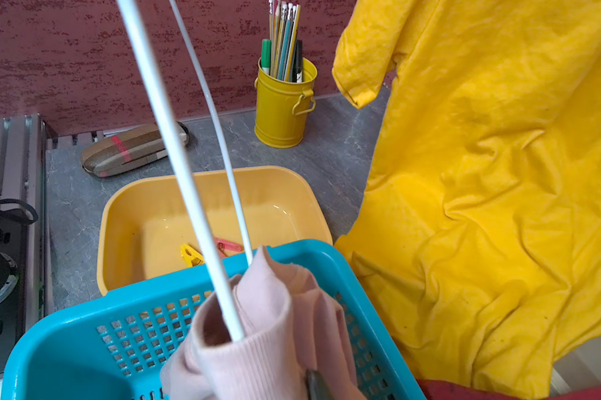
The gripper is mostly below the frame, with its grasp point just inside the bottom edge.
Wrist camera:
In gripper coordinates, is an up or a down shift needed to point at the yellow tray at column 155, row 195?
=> Down.
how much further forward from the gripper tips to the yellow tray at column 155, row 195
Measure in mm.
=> 283 mm.
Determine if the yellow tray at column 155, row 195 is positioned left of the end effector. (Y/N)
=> Y.
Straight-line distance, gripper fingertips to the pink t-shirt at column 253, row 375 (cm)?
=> 3.4 cm.
